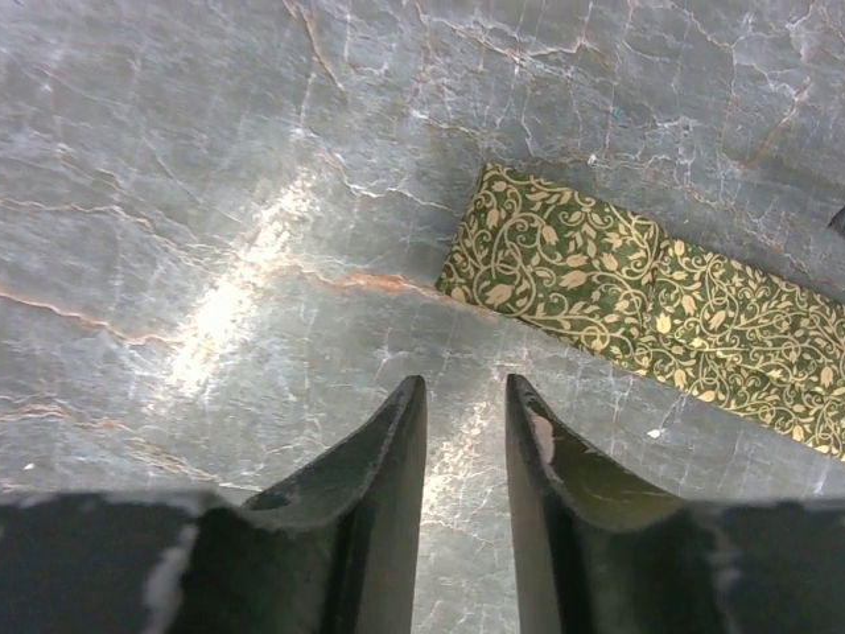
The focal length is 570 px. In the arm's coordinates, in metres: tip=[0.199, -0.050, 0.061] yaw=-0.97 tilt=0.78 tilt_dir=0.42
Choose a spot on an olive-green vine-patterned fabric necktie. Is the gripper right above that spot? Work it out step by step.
Olive-green vine-patterned fabric necktie: at (561, 260)
Where the gripper would land: (438, 354)
Error right in the picture ≈ 0.028 m
Error up in the picture ≈ 0.033 m
Picture right, in the arm's axes = (cos(yaw), sin(yaw)) = (cos(-0.97), sin(-0.97)) = (0.565, -0.825)
Picture up, in the arm's axes = (-sin(yaw), cos(yaw)) = (0.825, 0.565)
Move = error right × picture right + error up × picture up = 0.028 × (0.565, -0.825) + 0.033 × (0.825, 0.565) = (0.043, -0.004) m
New position = tip + move = (0.199, -0.050) + (0.043, -0.004) = (0.242, -0.054) m
Distance to move = √(0.043² + (-0.004)²) = 0.043 m
Lined up (within 0.02 m)? 0.043 ≥ 0.02, so no
